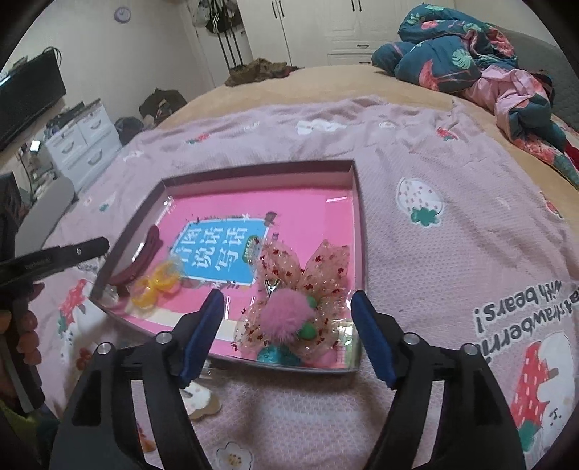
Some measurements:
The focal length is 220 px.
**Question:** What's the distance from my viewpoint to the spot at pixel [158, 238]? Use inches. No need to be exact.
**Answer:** 10 inches

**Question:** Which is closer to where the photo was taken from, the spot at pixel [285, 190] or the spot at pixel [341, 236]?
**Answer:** the spot at pixel [341, 236]

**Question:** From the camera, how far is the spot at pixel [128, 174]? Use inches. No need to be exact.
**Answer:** 18 inches

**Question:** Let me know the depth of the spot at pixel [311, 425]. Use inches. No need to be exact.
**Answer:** 5 inches

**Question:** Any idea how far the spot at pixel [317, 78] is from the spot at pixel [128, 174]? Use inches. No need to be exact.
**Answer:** 36 inches

